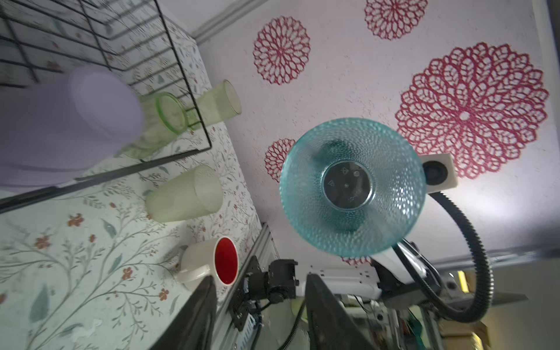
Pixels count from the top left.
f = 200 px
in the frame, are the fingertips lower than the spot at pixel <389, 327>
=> no
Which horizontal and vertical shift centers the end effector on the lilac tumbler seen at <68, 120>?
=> 5.6 inches to the left / 2.2 inches up
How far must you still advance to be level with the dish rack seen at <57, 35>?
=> approximately 11.1 inches
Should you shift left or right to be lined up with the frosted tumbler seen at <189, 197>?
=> left
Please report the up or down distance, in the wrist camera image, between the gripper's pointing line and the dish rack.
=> 5.1 inches up
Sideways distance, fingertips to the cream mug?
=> 3.5 inches to the left
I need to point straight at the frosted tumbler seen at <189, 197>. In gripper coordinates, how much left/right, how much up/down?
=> 4.3 inches to the left / 3.0 inches down
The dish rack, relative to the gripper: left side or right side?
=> left
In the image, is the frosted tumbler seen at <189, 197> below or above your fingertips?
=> above
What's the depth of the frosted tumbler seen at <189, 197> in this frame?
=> approximately 11.7 inches
